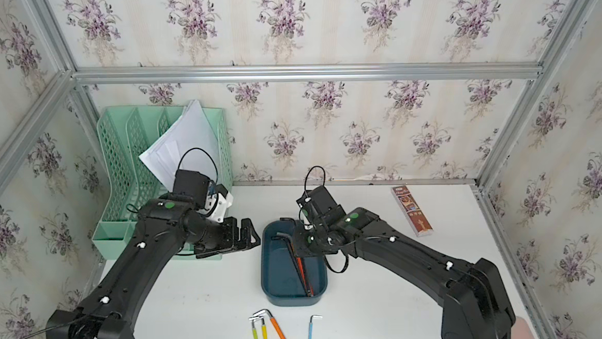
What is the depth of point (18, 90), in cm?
80.8
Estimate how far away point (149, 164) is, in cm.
92.0
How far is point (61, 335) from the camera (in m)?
0.44
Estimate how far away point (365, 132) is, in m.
1.15
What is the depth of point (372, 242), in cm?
61.6
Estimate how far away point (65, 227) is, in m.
0.97
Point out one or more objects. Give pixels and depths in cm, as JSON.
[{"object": "blue handled hex key", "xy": [310, 325], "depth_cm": 92.2}, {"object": "green handled hex key", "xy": [252, 321], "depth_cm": 92.6}, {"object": "orange handled hex key", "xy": [275, 324], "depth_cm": 92.1}]
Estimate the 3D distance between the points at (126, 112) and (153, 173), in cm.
24.3
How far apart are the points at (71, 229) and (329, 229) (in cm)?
71.7
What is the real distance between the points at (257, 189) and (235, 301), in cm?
42.3
